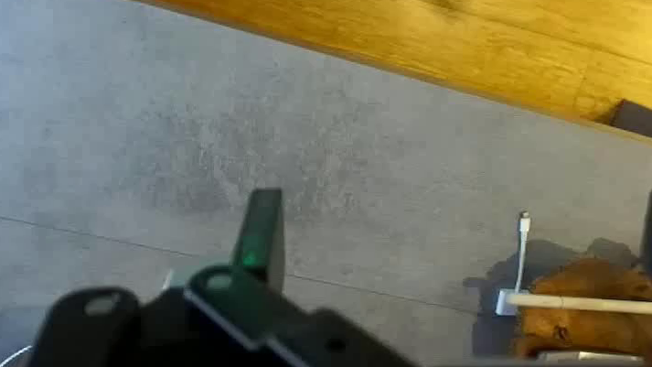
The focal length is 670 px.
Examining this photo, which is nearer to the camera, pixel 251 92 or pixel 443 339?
pixel 251 92

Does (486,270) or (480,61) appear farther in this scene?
(480,61)

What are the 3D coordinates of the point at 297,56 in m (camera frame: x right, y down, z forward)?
(-0.026, -0.115, 0.601)

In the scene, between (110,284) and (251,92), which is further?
(110,284)

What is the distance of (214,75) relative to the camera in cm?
59.7

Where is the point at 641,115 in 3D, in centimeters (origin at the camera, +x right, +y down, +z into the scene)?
(64.6, -13.9, 136.1)

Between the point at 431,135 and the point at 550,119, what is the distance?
120 millimetres

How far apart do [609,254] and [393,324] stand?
0.783 ft

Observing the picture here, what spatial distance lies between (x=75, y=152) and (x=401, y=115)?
0.300 m

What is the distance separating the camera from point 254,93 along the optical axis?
0.607 meters

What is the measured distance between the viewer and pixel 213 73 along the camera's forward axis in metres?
0.596

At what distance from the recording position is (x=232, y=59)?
59.4 cm

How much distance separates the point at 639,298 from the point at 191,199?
1.502 feet

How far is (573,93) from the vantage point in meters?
1.429

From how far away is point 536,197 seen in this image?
67.6 centimetres

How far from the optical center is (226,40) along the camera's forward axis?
588 mm

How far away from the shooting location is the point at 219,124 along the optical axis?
612mm

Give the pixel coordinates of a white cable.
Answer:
[522,239]
